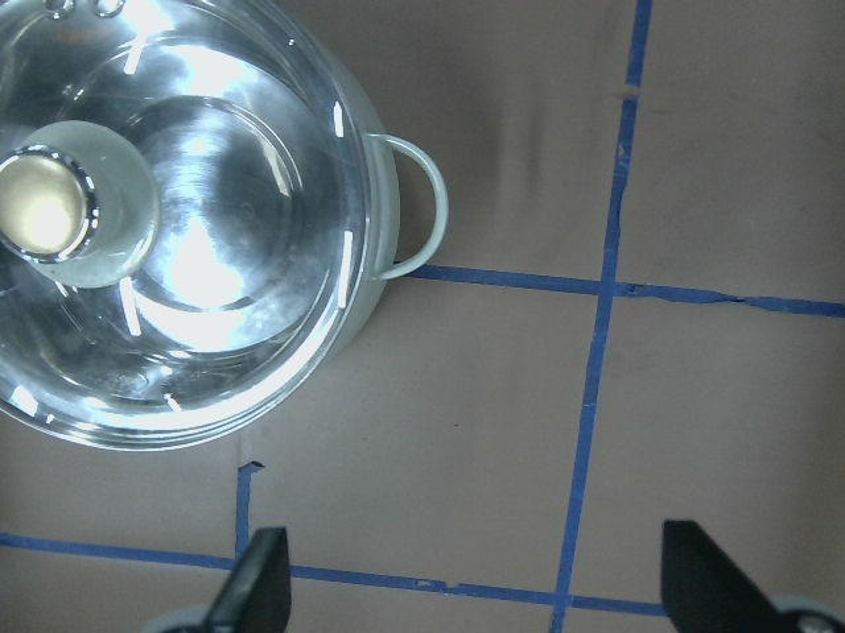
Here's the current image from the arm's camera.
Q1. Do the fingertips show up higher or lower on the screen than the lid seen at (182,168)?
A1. lower

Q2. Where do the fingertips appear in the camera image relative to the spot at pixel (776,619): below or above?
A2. above

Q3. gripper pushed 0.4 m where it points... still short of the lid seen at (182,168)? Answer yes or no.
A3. no

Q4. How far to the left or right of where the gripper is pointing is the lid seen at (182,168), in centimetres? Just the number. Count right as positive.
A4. -16.2

